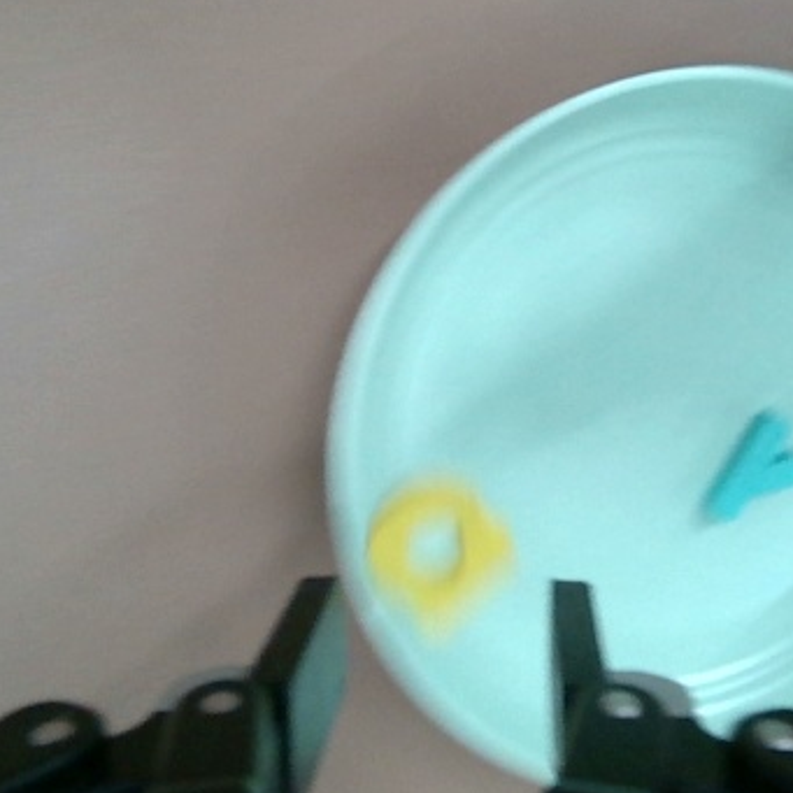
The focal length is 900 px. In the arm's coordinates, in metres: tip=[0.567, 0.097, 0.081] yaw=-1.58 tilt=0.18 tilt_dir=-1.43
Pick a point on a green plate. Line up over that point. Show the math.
Green plate: at (687, 208)
Where the gripper would land: (413, 512)
Gap right in the picture ~ 0.078 m
Gap up in the picture ~ 0.078 m
Picture right, in the arm's axes = (cos(yaw), sin(yaw)) = (cos(-1.58), sin(-1.58)) = (-0.009, -1.000)
Picture up, in the arm's axes = (-sin(yaw), cos(yaw)) = (1.000, -0.009)
Move = gap right * picture right + gap up * picture up = 0.078 * (-0.009, -1.000) + 0.078 * (1.000, -0.009) = (0.077, -0.079) m
New position = tip + move = (0.567, 0.097) + (0.077, -0.079) = (0.644, 0.018) m
Distance to move = sqrt(0.077**2 + (-0.079)**2) = 0.110 m
Already lined up (within 0.02 m)? 0.110 >= 0.02, so no
